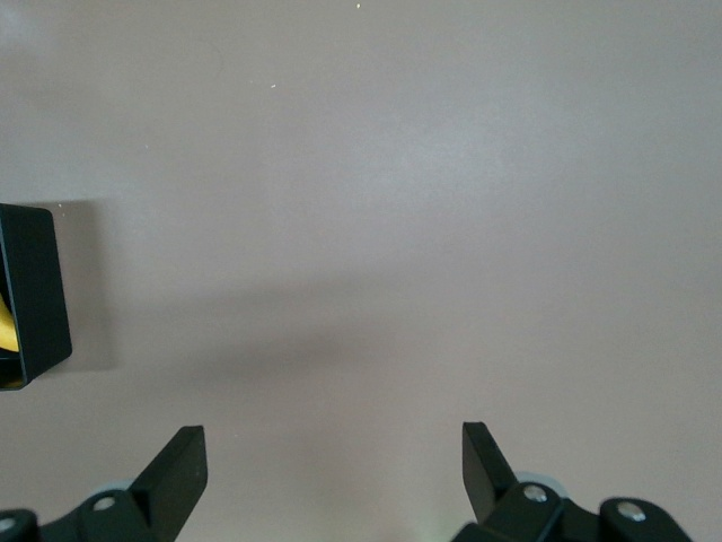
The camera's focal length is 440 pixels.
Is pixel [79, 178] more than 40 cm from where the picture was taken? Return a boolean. True
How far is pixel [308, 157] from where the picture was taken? 60.4 cm
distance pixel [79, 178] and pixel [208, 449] 44.3 cm
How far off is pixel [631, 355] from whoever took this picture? 63.1 cm
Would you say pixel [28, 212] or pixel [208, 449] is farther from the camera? Pixel [208, 449]
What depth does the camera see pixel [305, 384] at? 65.2 cm
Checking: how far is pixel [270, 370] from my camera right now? 65.1 cm
